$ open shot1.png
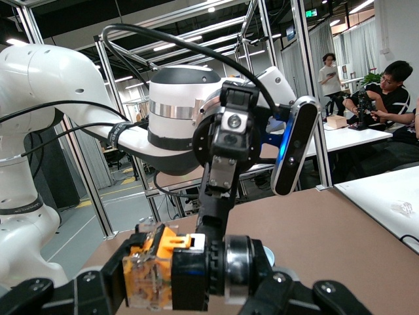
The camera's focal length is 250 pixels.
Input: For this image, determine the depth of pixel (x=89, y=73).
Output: The depth is 0.433 metres.
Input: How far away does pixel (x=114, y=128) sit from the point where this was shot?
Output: 0.404 metres from the camera.
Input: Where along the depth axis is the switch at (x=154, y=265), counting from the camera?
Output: The camera is 0.125 metres from the switch at (x=154, y=265).
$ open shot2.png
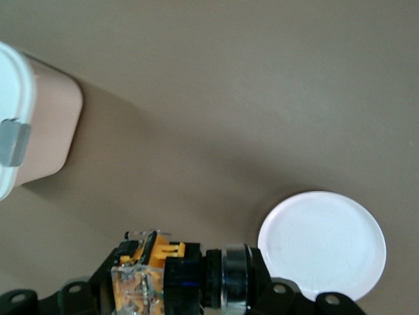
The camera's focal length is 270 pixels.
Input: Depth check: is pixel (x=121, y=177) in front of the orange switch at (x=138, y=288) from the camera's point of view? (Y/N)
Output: N
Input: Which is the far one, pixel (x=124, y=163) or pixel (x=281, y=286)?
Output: Pixel (x=124, y=163), I'd say.
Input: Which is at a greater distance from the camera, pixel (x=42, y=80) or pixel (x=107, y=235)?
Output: Pixel (x=107, y=235) is deeper.
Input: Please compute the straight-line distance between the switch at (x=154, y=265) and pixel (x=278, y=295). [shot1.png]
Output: Close to 0.060 metres.
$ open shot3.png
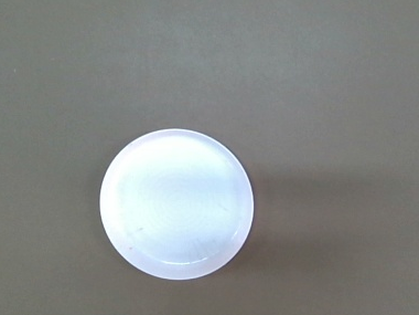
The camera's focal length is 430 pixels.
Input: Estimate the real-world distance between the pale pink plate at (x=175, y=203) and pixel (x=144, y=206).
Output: Best guess: 0.039 metres.
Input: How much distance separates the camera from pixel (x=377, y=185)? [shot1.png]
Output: Pixel (x=377, y=185) sits about 1.135 metres away.
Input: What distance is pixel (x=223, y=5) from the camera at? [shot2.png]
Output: Roughly 0.436 metres.
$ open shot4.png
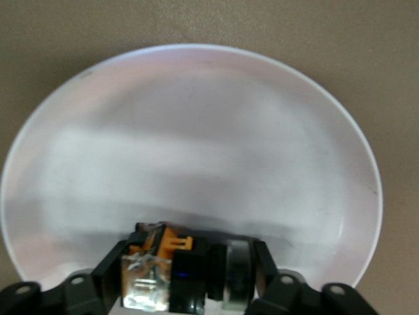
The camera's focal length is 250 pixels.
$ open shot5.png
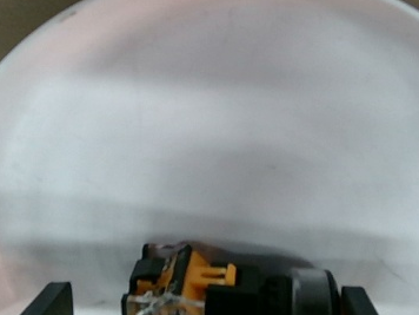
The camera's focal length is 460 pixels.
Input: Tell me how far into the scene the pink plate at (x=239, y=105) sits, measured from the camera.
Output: Its depth is about 0.139 metres.
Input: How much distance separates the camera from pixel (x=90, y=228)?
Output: It's roughly 0.159 metres from the lens.
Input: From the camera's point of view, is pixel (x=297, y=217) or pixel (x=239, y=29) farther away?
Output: Pixel (x=297, y=217), by depth.
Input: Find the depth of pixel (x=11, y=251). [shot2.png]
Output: About 0.590 metres from the camera.
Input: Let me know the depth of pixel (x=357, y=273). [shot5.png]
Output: Its depth is about 0.161 metres.
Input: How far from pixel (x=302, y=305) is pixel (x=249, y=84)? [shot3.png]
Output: I'd say 0.285 metres.
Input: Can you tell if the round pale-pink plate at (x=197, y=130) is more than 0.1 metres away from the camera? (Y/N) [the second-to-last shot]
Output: Y
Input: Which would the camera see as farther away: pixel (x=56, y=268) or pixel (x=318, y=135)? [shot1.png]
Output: Pixel (x=318, y=135) is the farther one.
